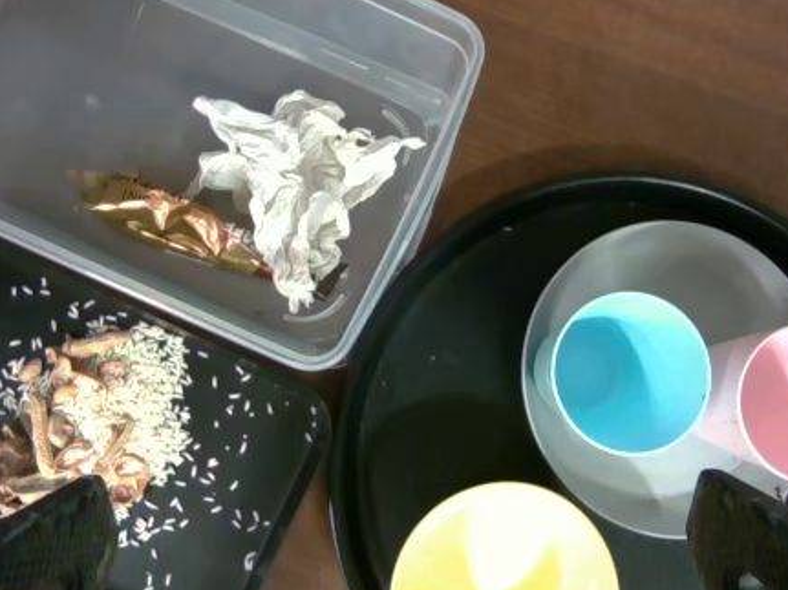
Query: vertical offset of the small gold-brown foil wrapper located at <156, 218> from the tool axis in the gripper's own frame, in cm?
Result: It's 3.7 cm down.
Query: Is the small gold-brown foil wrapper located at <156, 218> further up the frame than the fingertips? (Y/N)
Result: Y.
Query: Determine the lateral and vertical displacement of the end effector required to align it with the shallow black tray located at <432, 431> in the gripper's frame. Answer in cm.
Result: It's 1.5 cm right and 16.1 cm down.
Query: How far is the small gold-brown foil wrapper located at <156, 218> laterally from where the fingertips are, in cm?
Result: I'd say 14.5 cm left.
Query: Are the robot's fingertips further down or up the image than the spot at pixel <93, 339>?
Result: In the image, the robot's fingertips appear further down.
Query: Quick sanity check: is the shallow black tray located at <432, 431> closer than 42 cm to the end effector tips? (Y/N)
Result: Y
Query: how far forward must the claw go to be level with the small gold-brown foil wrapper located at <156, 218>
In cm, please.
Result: Looks like 25.4 cm.
